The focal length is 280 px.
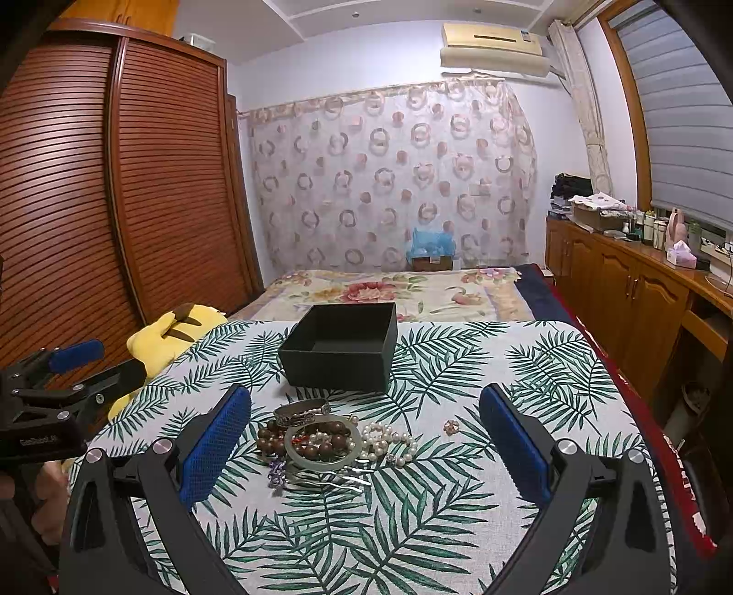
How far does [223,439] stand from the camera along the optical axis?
0.086m

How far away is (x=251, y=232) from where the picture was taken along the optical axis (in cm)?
223.1

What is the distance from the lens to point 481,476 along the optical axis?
0.653 ft

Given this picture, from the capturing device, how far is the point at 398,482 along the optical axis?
0.690 ft

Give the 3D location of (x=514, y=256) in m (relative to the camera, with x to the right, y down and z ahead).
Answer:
(1.203, -0.424, 2.017)

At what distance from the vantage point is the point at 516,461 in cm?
7.3

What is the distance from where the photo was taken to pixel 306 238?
2.315 m

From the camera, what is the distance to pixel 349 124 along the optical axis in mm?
1875

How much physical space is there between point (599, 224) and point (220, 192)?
2.108 meters

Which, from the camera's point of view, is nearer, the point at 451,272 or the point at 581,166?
the point at 451,272

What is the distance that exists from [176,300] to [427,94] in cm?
215.5

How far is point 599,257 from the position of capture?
3.922 ft

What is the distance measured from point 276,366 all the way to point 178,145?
1.134m

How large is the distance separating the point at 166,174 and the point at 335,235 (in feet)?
5.038

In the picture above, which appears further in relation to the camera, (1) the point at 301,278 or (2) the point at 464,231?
(2) the point at 464,231

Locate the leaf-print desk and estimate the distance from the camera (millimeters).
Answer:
(458, 526), 160 millimeters

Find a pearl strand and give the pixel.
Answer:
(389, 441)

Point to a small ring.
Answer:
(451, 426)

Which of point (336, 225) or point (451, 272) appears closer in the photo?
point (451, 272)

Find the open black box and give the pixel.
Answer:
(341, 345)

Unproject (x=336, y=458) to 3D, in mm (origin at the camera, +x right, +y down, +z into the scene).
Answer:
(-25, 137, 232)

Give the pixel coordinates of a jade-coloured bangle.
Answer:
[300,455]
